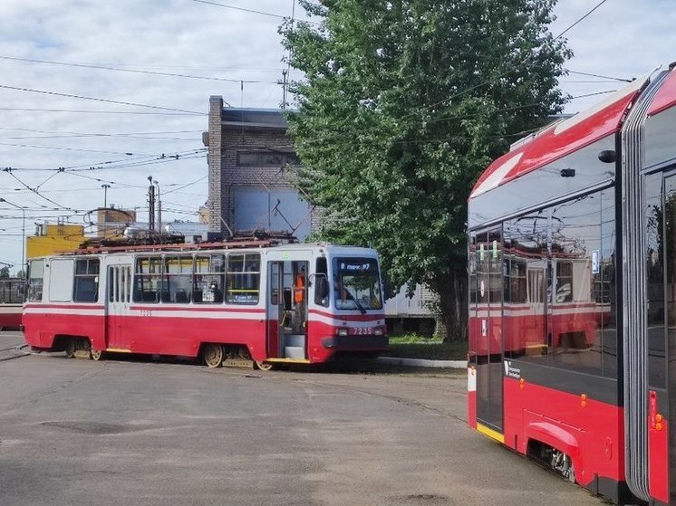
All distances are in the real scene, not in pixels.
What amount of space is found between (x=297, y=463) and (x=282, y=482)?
1.05 m

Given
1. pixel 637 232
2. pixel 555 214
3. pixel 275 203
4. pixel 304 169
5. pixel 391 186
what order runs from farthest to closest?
pixel 275 203, pixel 304 169, pixel 391 186, pixel 555 214, pixel 637 232

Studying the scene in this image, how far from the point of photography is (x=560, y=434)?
322 inches

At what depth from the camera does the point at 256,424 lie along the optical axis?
13578mm

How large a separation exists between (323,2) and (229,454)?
17316mm

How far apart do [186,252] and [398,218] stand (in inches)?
222

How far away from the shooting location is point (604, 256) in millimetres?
7156

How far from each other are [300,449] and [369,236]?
45.2ft

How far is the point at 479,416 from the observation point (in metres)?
10.9

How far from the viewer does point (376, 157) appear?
78.3 ft

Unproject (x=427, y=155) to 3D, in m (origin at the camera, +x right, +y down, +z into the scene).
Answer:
(2.11, -2.31, 23.78)

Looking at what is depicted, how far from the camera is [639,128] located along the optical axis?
6.66 metres

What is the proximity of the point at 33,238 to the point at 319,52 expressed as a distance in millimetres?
38136

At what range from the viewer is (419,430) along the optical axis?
13.0 m

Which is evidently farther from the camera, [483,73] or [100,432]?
[483,73]

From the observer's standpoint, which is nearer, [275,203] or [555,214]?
[555,214]

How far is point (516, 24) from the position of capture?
24.4m

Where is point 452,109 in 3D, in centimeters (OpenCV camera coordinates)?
(270, -337, 2370)

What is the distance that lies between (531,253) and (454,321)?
1869cm

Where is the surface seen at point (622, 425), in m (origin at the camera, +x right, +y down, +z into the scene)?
(1.94, 1.18, 6.84)

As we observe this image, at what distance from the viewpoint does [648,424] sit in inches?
252

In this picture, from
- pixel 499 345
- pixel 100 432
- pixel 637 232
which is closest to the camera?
pixel 637 232

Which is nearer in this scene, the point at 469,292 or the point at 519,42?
the point at 469,292
